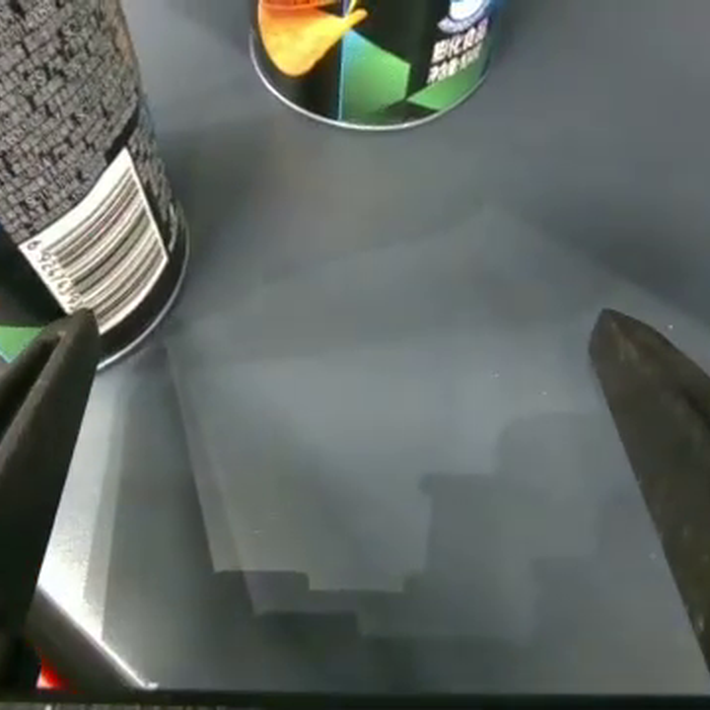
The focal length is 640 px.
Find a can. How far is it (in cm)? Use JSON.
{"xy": [369, 62], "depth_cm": 14.8}
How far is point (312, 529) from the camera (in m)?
0.125
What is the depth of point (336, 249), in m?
0.152
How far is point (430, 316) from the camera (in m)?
0.145
